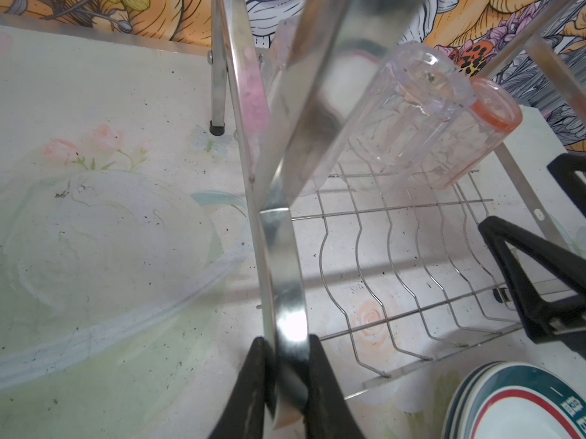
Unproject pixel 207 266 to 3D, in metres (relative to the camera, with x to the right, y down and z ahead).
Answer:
(-0.075, 0.038, 0.215)

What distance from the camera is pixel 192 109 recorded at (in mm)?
270

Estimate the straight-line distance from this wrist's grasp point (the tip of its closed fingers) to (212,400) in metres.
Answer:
0.127

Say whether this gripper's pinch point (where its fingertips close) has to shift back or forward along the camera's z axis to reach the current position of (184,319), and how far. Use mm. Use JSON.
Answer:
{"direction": "forward", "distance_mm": 99}

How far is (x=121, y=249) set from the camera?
198mm

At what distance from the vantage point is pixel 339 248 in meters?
0.261

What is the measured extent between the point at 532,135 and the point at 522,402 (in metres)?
0.488

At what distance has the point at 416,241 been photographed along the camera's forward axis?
0.297 meters

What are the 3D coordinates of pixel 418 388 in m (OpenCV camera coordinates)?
(0.115, 0.144, 0.234)

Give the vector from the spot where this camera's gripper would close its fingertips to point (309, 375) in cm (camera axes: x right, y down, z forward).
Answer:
(0.8, -0.7, -2.5)

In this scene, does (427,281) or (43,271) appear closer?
(43,271)

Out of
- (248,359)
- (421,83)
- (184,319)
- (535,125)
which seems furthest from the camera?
(535,125)

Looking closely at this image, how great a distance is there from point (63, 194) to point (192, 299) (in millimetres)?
135

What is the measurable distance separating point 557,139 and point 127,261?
0.785 meters

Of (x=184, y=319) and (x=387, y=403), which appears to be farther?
(x=387, y=403)

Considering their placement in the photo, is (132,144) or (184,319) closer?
(184,319)

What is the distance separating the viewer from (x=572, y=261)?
5.67 inches

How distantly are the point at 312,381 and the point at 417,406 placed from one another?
224 millimetres

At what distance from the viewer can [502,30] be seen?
0.414 m

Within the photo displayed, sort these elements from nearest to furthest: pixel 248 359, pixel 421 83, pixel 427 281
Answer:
pixel 248 359
pixel 421 83
pixel 427 281

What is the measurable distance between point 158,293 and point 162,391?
0.064 meters

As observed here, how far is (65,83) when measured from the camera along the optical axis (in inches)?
9.25

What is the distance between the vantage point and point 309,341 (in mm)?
74

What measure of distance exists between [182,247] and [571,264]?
262 millimetres

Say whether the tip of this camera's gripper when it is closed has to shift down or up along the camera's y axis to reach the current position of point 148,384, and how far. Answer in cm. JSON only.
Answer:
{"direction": "down", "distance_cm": 6.0}

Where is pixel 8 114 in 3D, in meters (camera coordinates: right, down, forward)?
(-0.252, -0.087, 0.208)

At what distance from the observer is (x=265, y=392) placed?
69 mm
